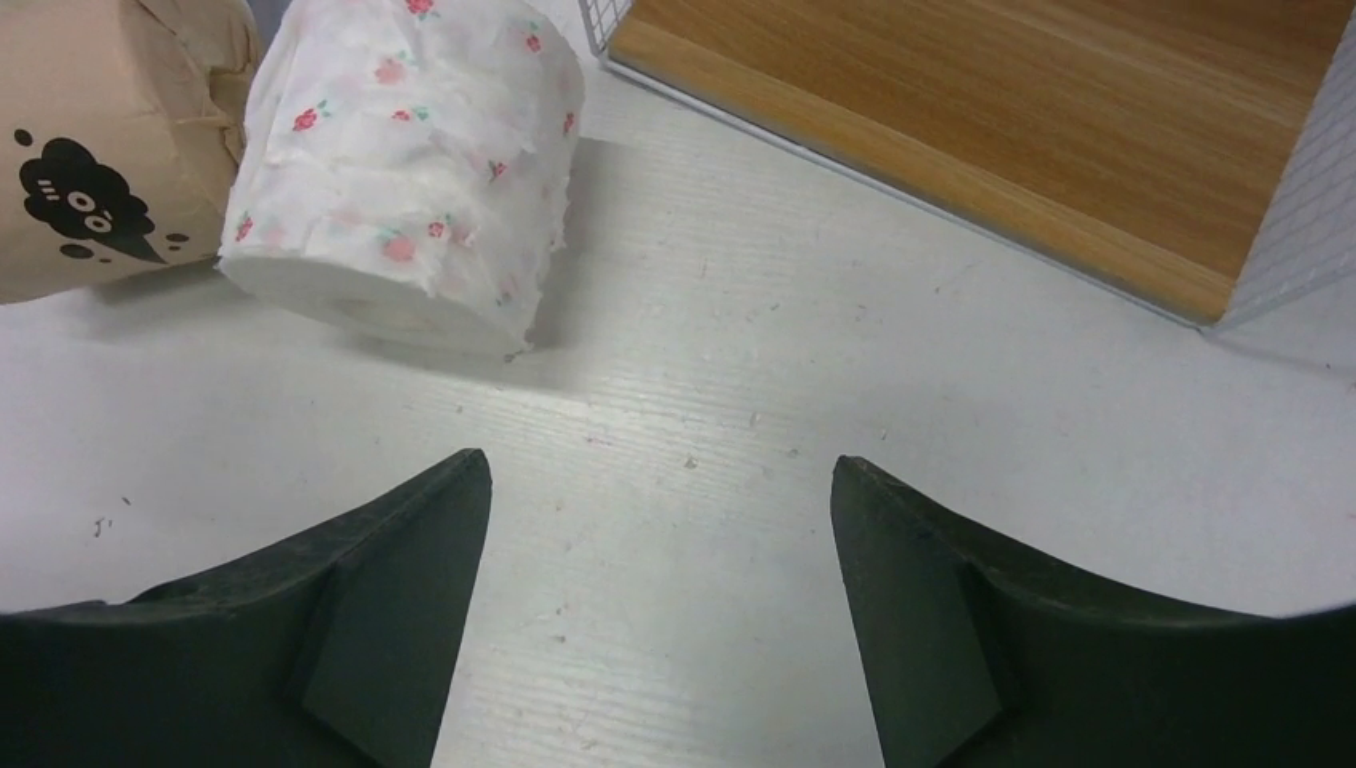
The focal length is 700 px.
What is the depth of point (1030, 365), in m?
0.291
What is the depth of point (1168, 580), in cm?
26.9
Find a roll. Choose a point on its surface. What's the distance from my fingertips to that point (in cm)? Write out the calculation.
Where the fingertips would meet: at (658, 468), depth ~ 14.9 cm
Roll: at (392, 236), depth ~ 21.7 cm
Forward = object depth - fingertip depth = 21.7 - 14.9 = 6.8 cm
Right of the fingertips ~ -8.5 cm
Down from the fingertips ~ -6.4 cm
Distance = sqrt(forward**2 + right**2 + down**2) = sqrt(6.8**2 + (-8.5)**2 + (-6.4)**2) = 12.6 cm
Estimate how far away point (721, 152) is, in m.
0.324
